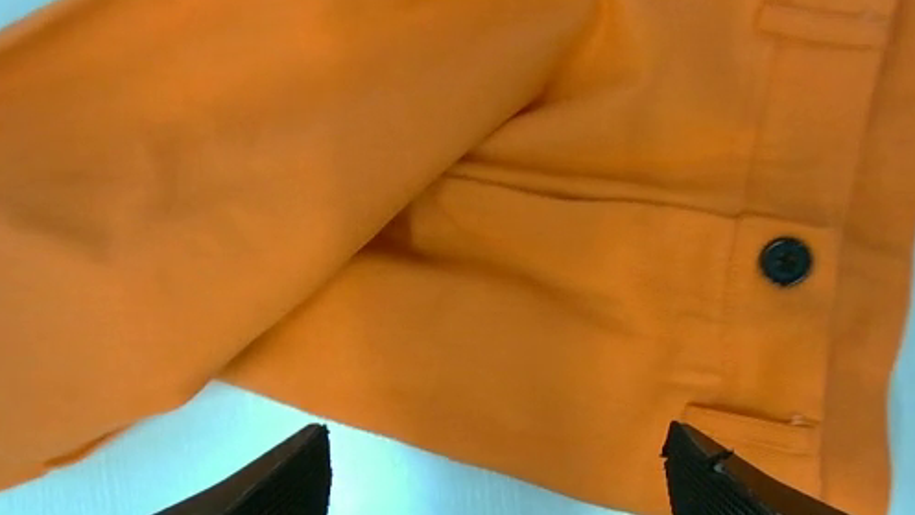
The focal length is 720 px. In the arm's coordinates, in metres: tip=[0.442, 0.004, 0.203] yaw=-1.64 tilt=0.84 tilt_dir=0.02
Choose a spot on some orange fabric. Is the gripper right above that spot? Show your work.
Orange fabric: at (439, 174)
Spot straight below the gripper: (541, 377)
Error right in the picture: about -0.044 m
Error up in the picture: about 0.092 m
Picture right, in the arm's axes = (cos(yaw), sin(yaw)) = (cos(-1.64), sin(-1.64)) = (-0.069, -0.998)
Picture up, in the arm's axes = (-sin(yaw), cos(yaw)) = (0.998, -0.069)
Move = error right * picture right + error up * picture up = -0.044 * (-0.069, -0.998) + 0.092 * (0.998, -0.069) = (0.095, 0.038) m
Goal = tip + move = (0.442, 0.004) + (0.095, 0.038) = (0.537, 0.042) m
Distance to move = sqrt(0.095^2 + 0.038^2) = 0.102 m
Lined up (within 0.02 m)? 0.102 >= 0.02, so no
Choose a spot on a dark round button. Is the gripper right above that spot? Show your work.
Dark round button: at (788, 259)
Spot straight below the gripper: (541, 377)
Error right in the picture: about 0.106 m
Error up in the picture: about 0.050 m
Picture right, in the arm's axes = (cos(yaw), sin(yaw)) = (cos(-1.64), sin(-1.64)) = (-0.069, -0.998)
Picture up, in the arm's axes = (-sin(yaw), cos(yaw)) = (0.998, -0.069)
Move = error right * picture right + error up * picture up = 0.106 * (-0.069, -0.998) + 0.050 * (0.998, -0.069) = (0.043, -0.109) m
Goal = tip + move = (0.442, 0.004) + (0.043, -0.109) = (0.485, -0.105) m
Distance to move = sqrt(0.043^2 + (-0.109)^2) = 0.117 m
Lined up (within 0.02 m)? 0.117 >= 0.02, so no
